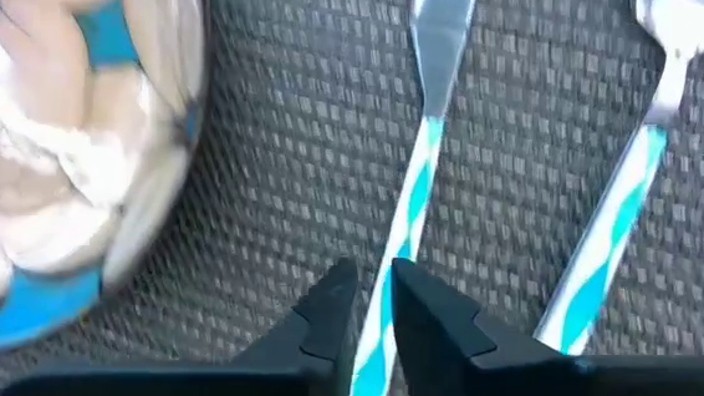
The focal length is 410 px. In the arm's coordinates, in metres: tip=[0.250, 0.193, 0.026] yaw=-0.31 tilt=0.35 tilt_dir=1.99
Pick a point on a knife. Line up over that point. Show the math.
Knife: pixel (417, 198)
Where the gripper would land: (397, 254)
Offset right in the image ≈ 0.007 m
Offset up in the image ≈ 0.019 m
Image right, in the arm's axes = (cos(yaw), sin(yaw)) = (cos(-0.31), sin(-0.31)) = (0.952, -0.305)
Image up, in the arm's axes = (-sin(yaw), cos(yaw)) = (0.305, 0.952)
Move = offset right * image right + offset up * image up = 0.007 * (0.952, -0.305) + 0.019 * (0.305, 0.952) = (0.012, 0.016) m
Target = tip + move = (0.250, 0.193) + (0.012, 0.016) = (0.262, 0.209) m
Distance to move = sqrt(0.012^2 + 0.016^2) = 0.02000 m
Lined up before the move (within 0.02 m)? 0.02000 >= 0.02, so no
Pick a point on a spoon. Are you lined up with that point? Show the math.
Spoon: pixel (633, 187)
Where the gripper would land: (397, 254)
Offset right in the image ≈ 0.071 m
Offset up in the image ≈ 0.024 m
Image right, in the arm's axes = (cos(yaw), sin(yaw)) = (cos(-0.31), sin(-0.31)) = (0.952, -0.305)
Image up, in the arm's axes = (-sin(yaw), cos(yaw)) = (0.305, 0.952)
Move = offset right * image right + offset up * image up = 0.071 * (0.952, -0.305) + 0.024 * (0.305, 0.952) = (0.075, 0.001) m
Target = tip + move = (0.250, 0.193) + (0.075, 0.001) = (0.325, 0.194) m
Distance to move = sqrt(0.075^2 + 0.001^2) = 0.075 m
Lined up (within 0.02 m)? 0.075 >= 0.02, so no
